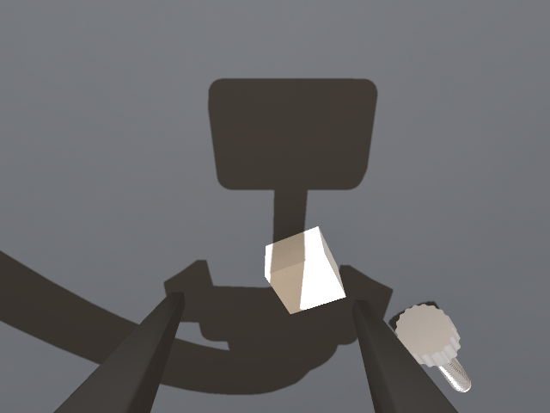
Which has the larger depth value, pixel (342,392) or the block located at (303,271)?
Probably pixel (342,392).
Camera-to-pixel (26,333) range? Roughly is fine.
7 inches, roughly.
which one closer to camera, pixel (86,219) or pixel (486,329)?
Going with pixel (86,219).
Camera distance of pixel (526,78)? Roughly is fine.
Pixel (526,78) sits about 4 inches away.
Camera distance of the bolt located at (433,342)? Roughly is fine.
Approximately 6 inches.
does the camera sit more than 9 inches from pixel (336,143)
no
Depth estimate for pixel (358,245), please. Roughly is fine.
Close to 6 inches.
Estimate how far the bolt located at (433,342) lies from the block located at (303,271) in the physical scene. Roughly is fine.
3 inches
